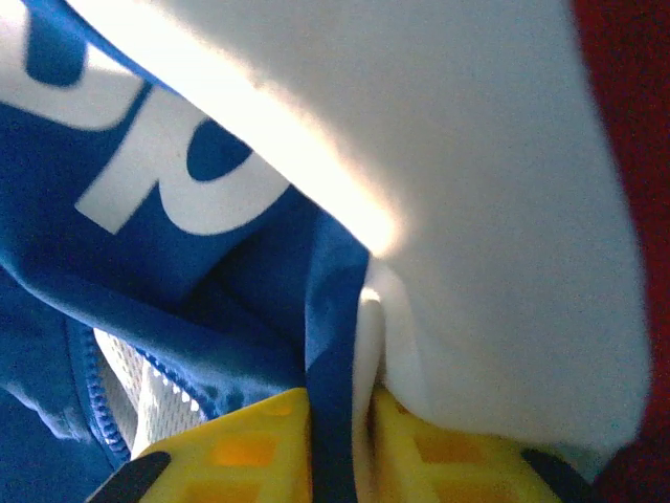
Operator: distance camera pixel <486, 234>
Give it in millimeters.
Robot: 61mm
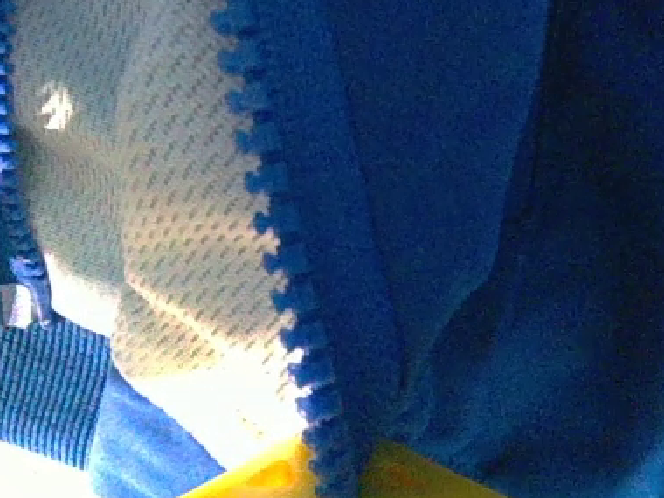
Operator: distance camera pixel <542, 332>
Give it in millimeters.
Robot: 124mm
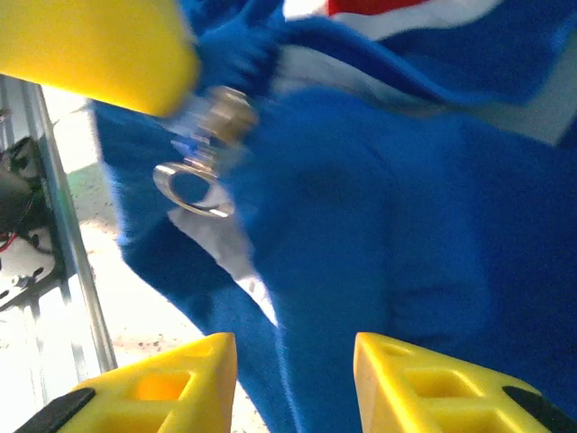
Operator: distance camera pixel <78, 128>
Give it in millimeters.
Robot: 394mm
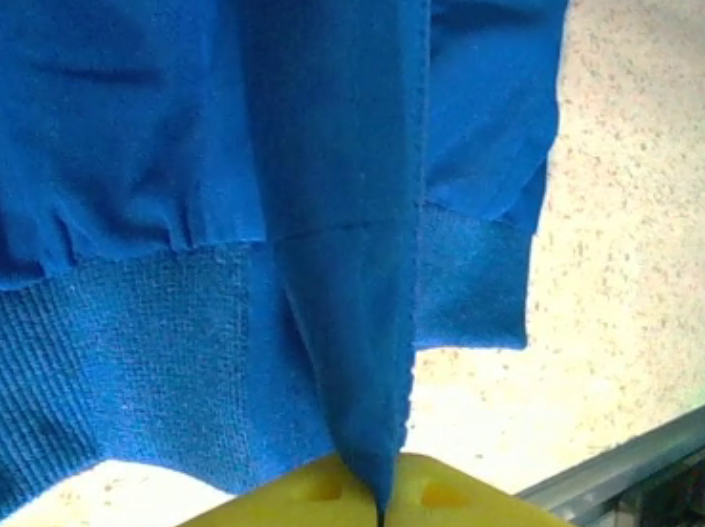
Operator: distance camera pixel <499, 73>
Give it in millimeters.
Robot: 250mm
